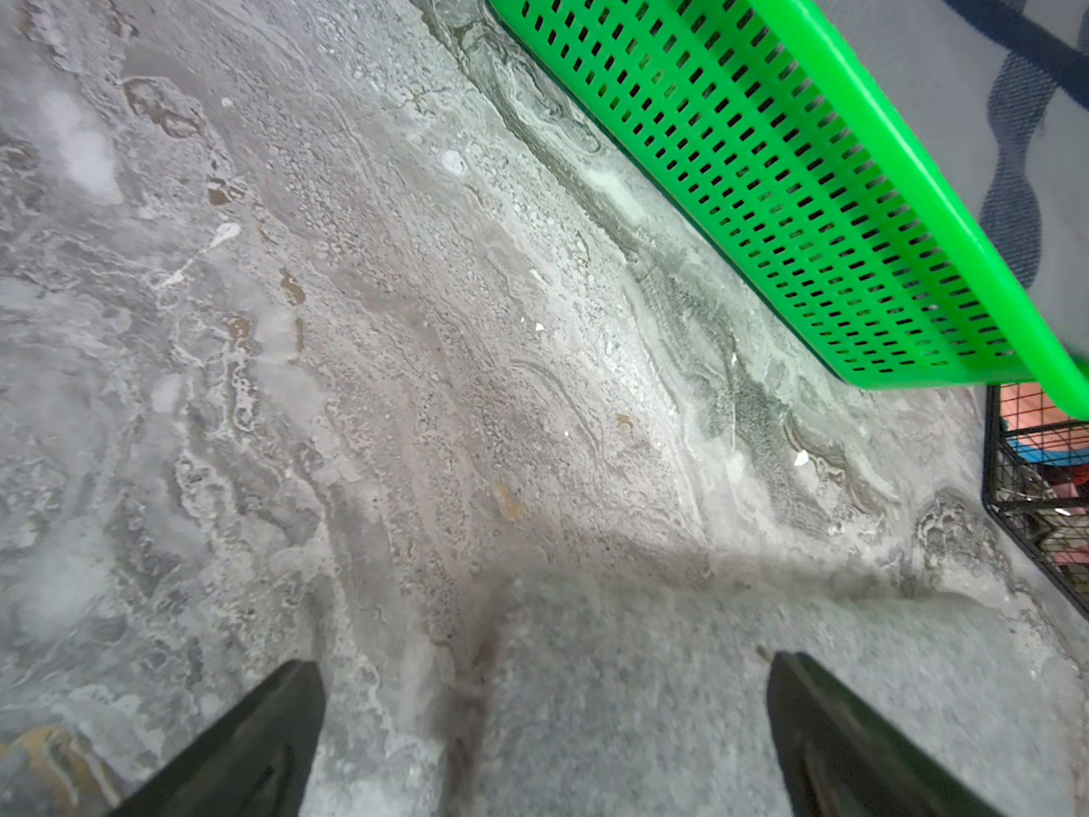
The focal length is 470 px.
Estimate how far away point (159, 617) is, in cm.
11.9
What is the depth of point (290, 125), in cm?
16.2
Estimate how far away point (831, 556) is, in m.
0.238
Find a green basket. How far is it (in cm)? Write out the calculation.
Location: (765, 131)
Opposite edges: (728, 259), (891, 105)
Apparent span = sqrt((891 - 728)^2 + (259 - 105)^2) = 224 px
True span ≈ 9.3 cm
Distance = focal length * true span / apparent span = 470 * 9.3 / 224 = 19.5 cm
